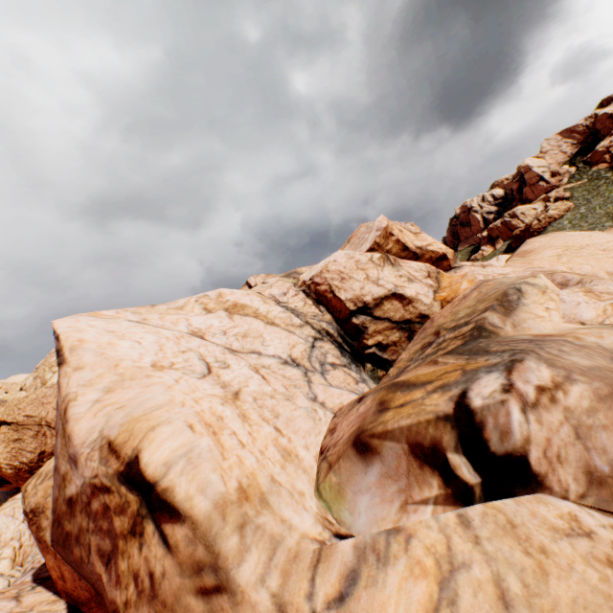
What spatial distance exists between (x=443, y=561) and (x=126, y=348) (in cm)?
987

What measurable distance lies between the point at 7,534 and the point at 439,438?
209 ft

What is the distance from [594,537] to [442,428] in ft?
8.33

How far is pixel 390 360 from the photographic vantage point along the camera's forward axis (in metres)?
17.4

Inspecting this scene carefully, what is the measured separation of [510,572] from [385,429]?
2901mm

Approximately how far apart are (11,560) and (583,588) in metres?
63.5

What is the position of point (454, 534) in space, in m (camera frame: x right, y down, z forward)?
(2.46, 3.79, 5.09)

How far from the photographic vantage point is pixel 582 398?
556cm

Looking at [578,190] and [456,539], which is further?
[578,190]

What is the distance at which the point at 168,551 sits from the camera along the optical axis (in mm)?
5406

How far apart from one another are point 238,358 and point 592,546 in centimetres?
1120

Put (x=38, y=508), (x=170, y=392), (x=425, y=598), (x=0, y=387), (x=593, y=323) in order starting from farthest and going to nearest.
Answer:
(x=0, y=387)
(x=38, y=508)
(x=593, y=323)
(x=170, y=392)
(x=425, y=598)

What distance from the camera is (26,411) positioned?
49.4 meters

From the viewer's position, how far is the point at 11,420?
47969 mm

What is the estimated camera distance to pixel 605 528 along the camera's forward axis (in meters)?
4.94

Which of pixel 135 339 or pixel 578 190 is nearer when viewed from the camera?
pixel 135 339

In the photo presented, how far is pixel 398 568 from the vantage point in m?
4.70

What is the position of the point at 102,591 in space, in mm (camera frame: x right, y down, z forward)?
(-4801, 6722, 7230)

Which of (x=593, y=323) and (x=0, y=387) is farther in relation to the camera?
(x=0, y=387)

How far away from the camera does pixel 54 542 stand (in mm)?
7848

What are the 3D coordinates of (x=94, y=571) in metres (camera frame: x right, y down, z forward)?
(-4.67, 5.83, 6.75)

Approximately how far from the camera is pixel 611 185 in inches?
2172

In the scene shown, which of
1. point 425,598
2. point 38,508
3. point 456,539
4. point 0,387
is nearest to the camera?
point 425,598
